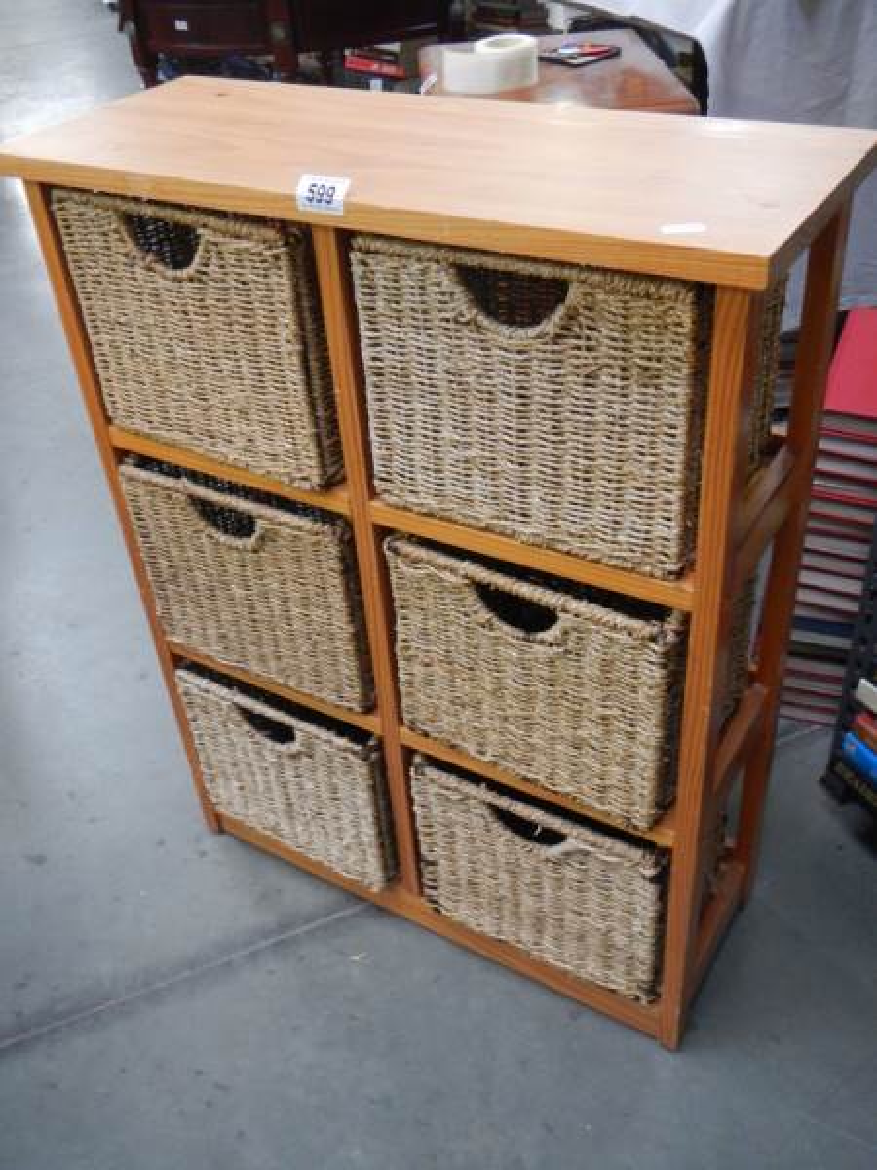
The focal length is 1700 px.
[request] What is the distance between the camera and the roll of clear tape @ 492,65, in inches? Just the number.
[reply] 78.0
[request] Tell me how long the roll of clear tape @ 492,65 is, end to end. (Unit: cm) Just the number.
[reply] 11.1
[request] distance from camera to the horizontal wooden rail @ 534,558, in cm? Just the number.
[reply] 127.7
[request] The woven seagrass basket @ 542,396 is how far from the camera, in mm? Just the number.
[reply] 1197
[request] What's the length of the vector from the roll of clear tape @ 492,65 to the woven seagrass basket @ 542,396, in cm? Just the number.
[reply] 91.5
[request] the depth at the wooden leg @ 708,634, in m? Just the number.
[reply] 1.235
